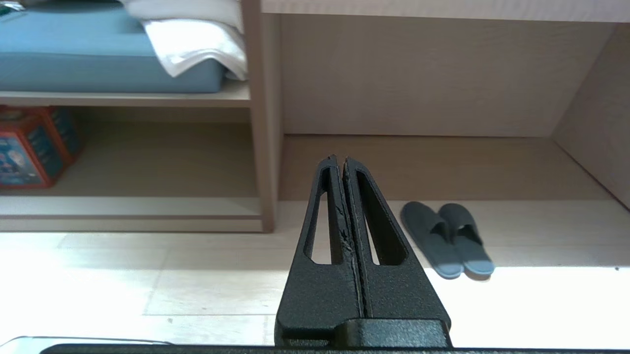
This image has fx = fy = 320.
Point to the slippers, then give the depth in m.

[444, 238], 0.913 m

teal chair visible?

no

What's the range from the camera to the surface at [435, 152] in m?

1.253 m

